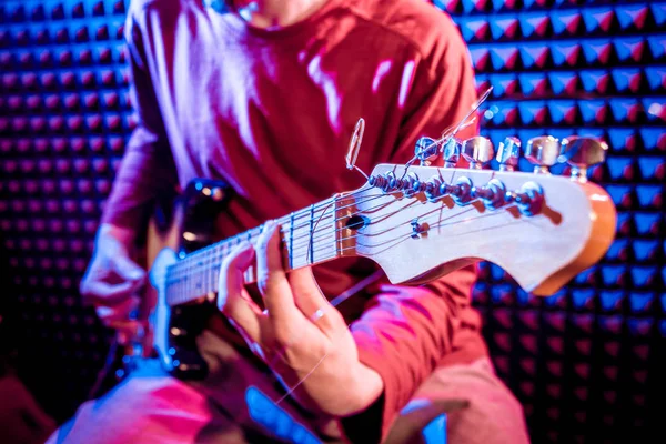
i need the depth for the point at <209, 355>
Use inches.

I'd say 35.9 in.

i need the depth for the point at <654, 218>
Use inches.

I'd say 38.2 in.

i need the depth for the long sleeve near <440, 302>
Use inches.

I'd say 30.3 in.

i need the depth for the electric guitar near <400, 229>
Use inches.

I'd say 22.7 in.

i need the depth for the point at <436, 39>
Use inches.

I'd say 28.3 in.

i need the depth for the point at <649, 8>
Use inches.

I'd say 36.7 in.

